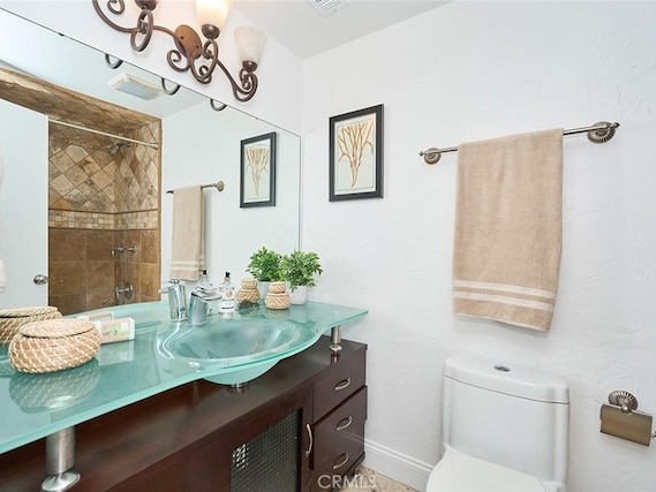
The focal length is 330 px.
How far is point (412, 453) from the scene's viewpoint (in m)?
1.59

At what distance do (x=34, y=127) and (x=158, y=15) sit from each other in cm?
62

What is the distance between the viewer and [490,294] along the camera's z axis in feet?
4.39

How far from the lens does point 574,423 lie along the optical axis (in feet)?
4.14

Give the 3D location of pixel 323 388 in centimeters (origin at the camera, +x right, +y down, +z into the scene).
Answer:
(-2, 57, 131)

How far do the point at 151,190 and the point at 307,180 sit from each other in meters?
0.90

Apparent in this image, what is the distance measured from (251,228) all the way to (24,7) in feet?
3.69

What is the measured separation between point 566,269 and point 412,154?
0.78 m

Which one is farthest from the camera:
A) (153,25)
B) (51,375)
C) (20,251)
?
(153,25)

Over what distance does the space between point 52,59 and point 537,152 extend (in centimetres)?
168

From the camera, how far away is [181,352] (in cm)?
107

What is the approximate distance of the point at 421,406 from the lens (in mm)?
1565

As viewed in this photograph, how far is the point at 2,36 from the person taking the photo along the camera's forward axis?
88cm

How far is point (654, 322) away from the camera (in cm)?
115

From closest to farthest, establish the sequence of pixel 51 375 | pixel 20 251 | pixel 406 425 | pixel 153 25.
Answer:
pixel 51 375
pixel 20 251
pixel 153 25
pixel 406 425

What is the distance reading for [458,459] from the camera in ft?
3.92

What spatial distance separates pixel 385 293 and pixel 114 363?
118 centimetres

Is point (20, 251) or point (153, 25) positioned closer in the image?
point (20, 251)

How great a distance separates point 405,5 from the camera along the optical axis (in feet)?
4.94

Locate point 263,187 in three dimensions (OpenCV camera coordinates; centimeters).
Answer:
(-36, -32, 178)

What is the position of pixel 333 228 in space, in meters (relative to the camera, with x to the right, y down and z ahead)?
(0.03, -0.10, 1.82)

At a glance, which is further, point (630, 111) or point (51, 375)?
point (630, 111)

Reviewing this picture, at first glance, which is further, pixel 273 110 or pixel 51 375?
pixel 273 110
